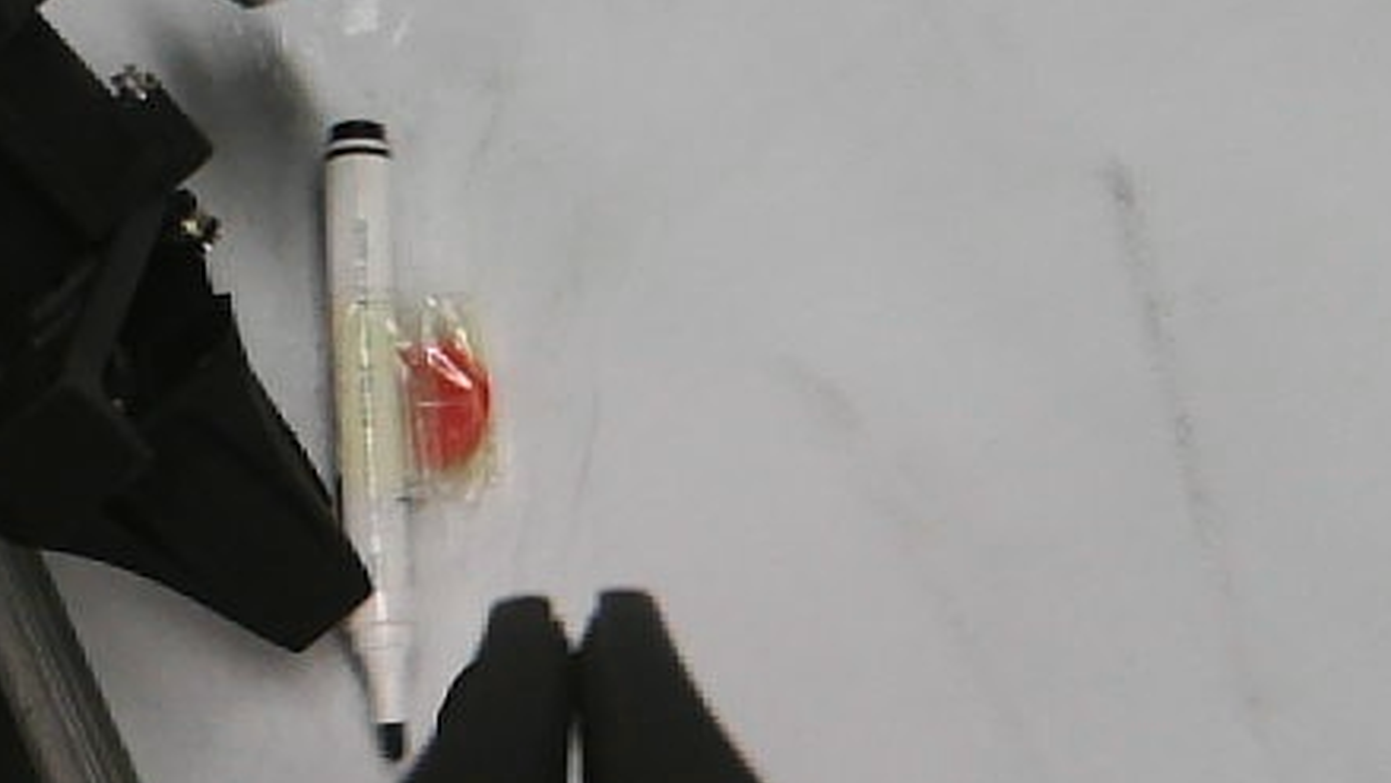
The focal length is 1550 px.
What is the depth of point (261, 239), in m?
0.377
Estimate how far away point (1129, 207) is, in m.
0.310
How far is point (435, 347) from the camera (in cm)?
34.8
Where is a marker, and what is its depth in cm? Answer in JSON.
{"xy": [359, 156], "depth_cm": 37.0}
